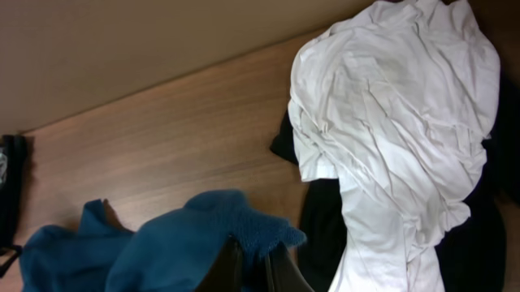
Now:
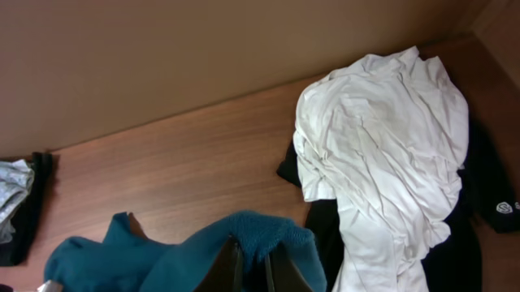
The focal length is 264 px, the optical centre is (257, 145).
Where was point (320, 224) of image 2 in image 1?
[320, 206]
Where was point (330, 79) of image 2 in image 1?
[331, 34]
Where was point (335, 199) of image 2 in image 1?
[336, 179]
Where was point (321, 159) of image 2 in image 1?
[320, 132]
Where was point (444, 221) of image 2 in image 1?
[463, 201]
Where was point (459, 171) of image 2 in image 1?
[484, 142]
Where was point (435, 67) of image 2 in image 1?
[462, 13]
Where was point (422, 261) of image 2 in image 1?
[435, 247]
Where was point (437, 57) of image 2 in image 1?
[464, 1]
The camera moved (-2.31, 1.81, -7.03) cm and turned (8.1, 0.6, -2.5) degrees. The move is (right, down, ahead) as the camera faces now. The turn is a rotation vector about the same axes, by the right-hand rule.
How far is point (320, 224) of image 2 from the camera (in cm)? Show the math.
Match in image 1: (320, 206)
Lens distortion: small
With the camera's turn undone = (320, 206) rotated by (-8.1, -0.6, 2.5) degrees = (316, 250)
Disparity in y = 250 - 224 = 26 px
Pixels from centre = 250 - 145 = 105 px
Depth = (focal length * move down - pixels from centre * move ahead) / disparity = (264 * 1.81 - 105 * (-7.03)) / 26 = (477.84 - (-738.15)) / 26 = 1215.99 / 26 = 46.8 cm
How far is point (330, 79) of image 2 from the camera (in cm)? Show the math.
Match in image 1: (331, 34)
Lens distortion: small
With the camera's turn undone = (331, 34) rotated by (-8.1, -0.6, 2.5) degrees = (328, 79)
Disparity in x = 328 - 330 = -2 px, too small to triangulate
Depth by eye ~ 58.8 cm
